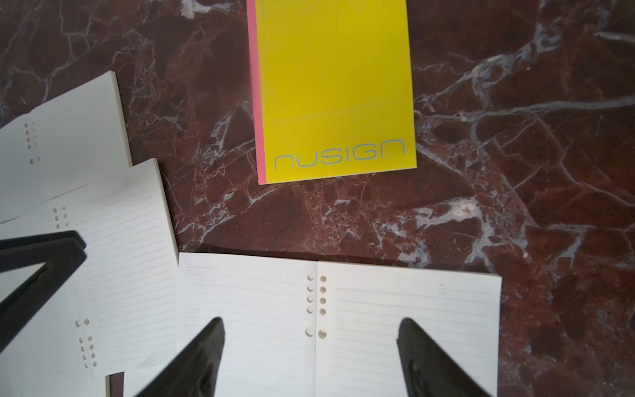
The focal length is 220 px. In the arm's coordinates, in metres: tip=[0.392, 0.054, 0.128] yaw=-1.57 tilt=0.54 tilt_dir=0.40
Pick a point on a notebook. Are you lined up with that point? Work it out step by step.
Notebook: pixel (329, 51)
Spot straight below the gripper: (340, 261)
Gap right in the picture ≈ -0.010 m
Gap up in the picture ≈ 0.185 m
Picture right, in the arm's axes = (cos(yaw), sin(yaw)) = (cos(-1.57), sin(-1.57)) = (0.001, -1.000)
Picture up, in the arm's axes = (-sin(yaw), cos(yaw)) = (1.000, 0.001)
Move = gap right * picture right + gap up * picture up = -0.010 * (0.001, -1.000) + 0.185 * (1.000, 0.001) = (0.185, 0.010) m
Goal = tip + move = (0.392, 0.054) + (0.185, 0.010) = (0.577, 0.064) m
Length of the move = sqrt(0.185^2 + 0.010^2) = 0.185 m
Lined up (within 0.02 m)? 0.185 >= 0.02, so no
